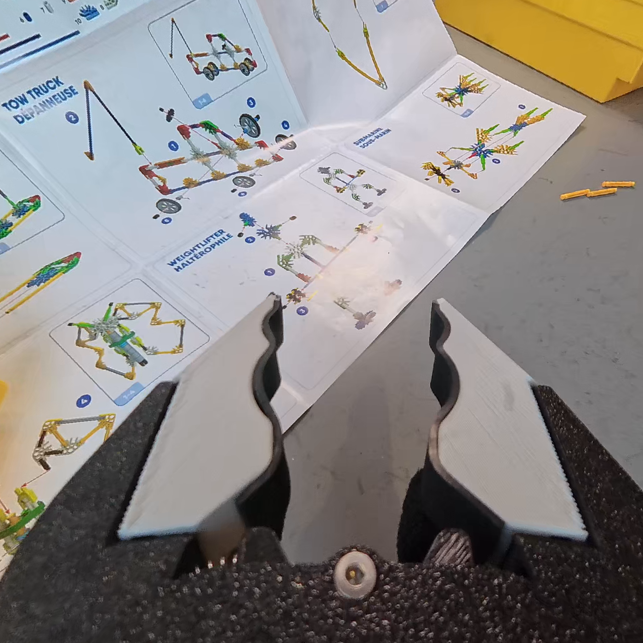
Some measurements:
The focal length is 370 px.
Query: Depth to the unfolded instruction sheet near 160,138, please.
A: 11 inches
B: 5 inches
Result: A
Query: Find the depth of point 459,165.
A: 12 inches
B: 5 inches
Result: A
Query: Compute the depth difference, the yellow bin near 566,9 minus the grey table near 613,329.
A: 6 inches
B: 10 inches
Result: A
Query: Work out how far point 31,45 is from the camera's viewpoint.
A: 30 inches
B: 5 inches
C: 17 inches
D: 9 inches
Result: D
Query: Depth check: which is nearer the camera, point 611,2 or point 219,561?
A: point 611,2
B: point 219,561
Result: B
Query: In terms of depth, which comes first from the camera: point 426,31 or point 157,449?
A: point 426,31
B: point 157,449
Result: B
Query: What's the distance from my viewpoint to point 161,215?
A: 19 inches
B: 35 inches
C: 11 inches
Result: C
